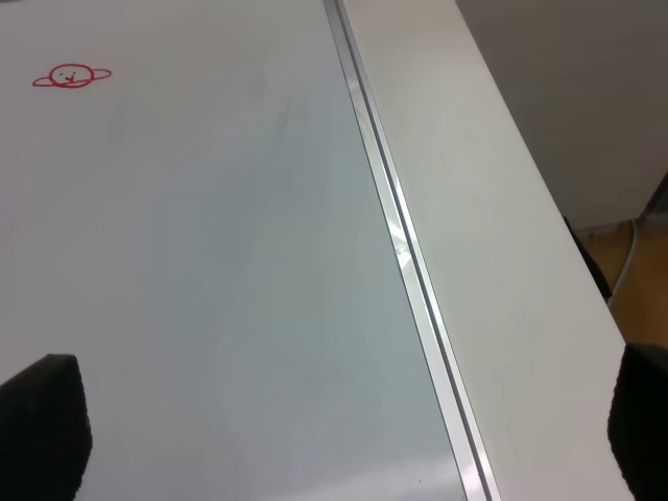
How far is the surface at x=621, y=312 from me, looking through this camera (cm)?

98.4 centimetres

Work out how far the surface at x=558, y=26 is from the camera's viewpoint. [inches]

27.0 inches

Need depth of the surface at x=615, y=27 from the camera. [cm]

69.4 centimetres

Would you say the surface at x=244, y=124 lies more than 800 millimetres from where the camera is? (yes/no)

no

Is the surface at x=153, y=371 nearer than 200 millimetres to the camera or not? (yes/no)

no

